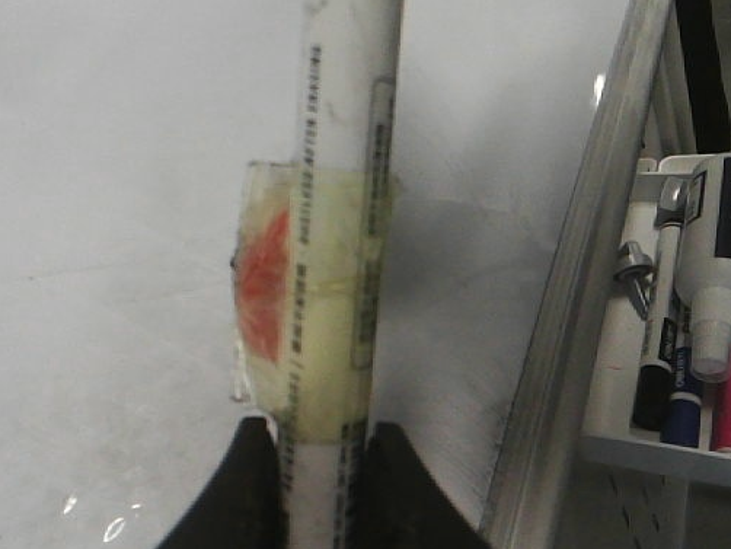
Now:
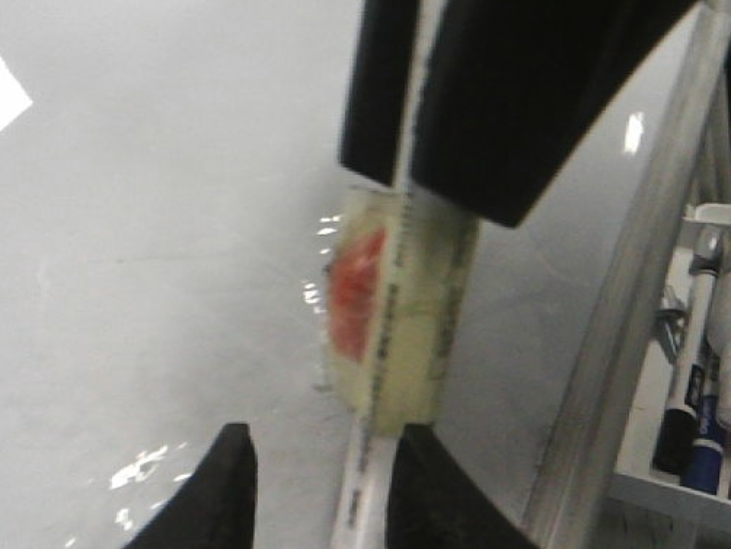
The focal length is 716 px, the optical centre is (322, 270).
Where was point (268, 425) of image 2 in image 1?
[205, 438]
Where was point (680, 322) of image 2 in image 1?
[649, 277]
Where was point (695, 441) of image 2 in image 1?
[672, 396]
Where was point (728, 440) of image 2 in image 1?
[705, 391]
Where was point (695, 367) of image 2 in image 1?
[666, 321]
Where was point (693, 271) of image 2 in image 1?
[658, 225]
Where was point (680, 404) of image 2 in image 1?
[655, 359]
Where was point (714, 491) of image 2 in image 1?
[695, 444]
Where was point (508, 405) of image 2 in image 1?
[465, 386]
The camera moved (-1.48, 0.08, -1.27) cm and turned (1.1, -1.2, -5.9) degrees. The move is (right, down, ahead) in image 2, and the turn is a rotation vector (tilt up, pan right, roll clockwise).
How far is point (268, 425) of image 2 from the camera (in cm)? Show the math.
In image 1: (205, 438)
Lens distortion: small
Without the rotation = (205, 438) rotated by (-1.1, 1.2, 5.9) degrees = (202, 440)
Shift in x = 202 - 268 = -66 px
Pixels from centre = 202 - 322 = -120 px
Depth = (focal length * move right - pixels from centre * move ahead) / shift = (716 * (-1.48) - (-120) * (-1.27)) / (-66) = (-1059.68 - 152.4) / (-66) = -1212.08 / (-66) = 18.4 cm
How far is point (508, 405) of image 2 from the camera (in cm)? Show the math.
In image 1: (465, 386)
Lens distortion: small
Without the rotation = (465, 386) rotated by (-1.1, 1.2, 5.9) degrees = (468, 416)
Shift in x = 468 - 508 = -40 px
Pixels from centre = 468 - 322 = 146 px
Depth = (focal length * move right - pixels from centre * move ahead) / shift = (716 * (-1.48) - 146 * (-1.27)) / (-40) = (-1059.68 - (-185.42)) / (-40) = -874.26 / (-40) = 21.9 cm
